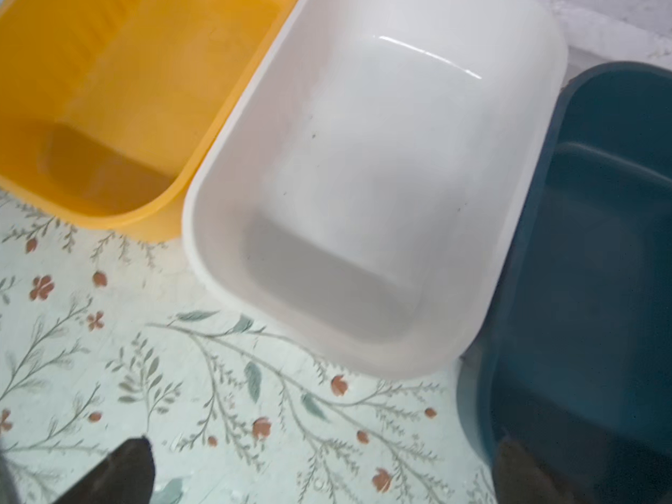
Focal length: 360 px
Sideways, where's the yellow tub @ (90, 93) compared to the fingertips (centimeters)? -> 18.7 left
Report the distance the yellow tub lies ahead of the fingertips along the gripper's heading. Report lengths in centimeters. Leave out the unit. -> 24.6
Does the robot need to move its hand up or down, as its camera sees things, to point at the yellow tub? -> up
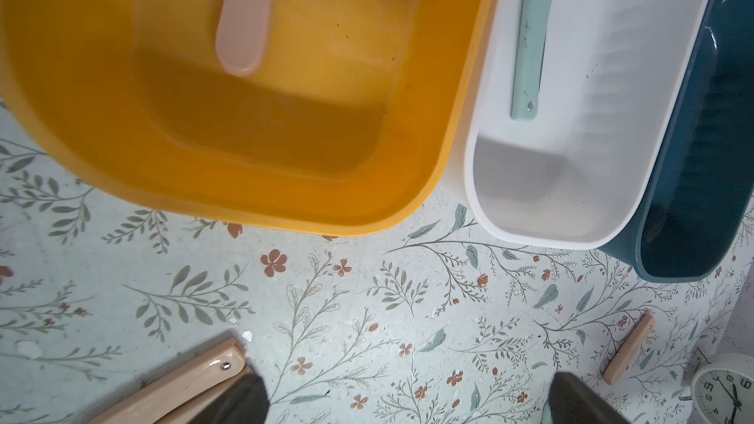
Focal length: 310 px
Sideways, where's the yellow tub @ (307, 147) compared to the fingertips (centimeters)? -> 6.6 left
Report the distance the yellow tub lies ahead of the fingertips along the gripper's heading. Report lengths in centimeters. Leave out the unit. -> 12.4
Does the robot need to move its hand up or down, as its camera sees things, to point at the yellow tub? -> up
